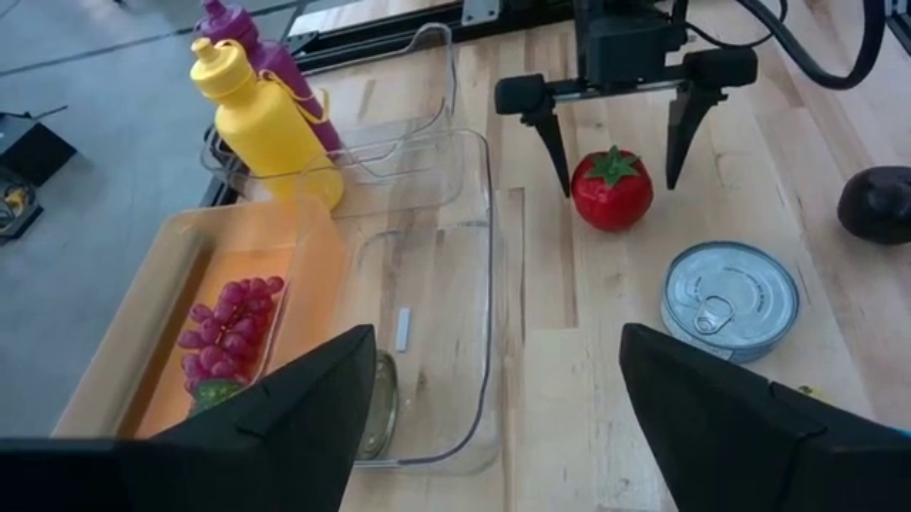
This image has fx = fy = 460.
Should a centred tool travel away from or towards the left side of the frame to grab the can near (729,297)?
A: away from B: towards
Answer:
A
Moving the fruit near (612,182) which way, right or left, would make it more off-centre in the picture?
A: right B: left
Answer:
A
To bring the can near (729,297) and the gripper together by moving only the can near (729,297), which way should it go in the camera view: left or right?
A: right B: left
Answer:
B
